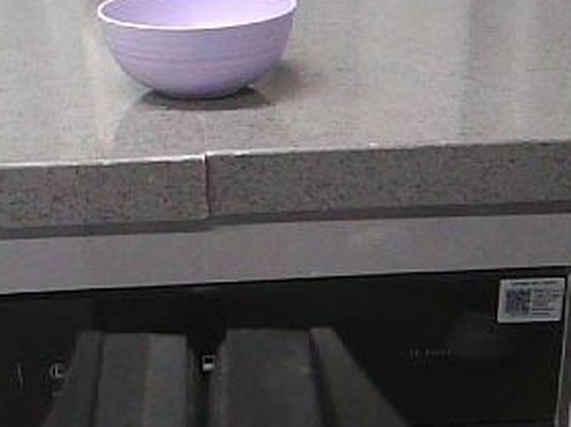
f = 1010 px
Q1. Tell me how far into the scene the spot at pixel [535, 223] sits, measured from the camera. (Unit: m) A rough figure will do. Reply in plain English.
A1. Around 0.62 meters.

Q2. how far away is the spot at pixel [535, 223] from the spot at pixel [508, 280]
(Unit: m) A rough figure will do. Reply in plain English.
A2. ~0.04 meters

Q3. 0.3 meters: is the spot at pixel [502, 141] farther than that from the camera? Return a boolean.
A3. True

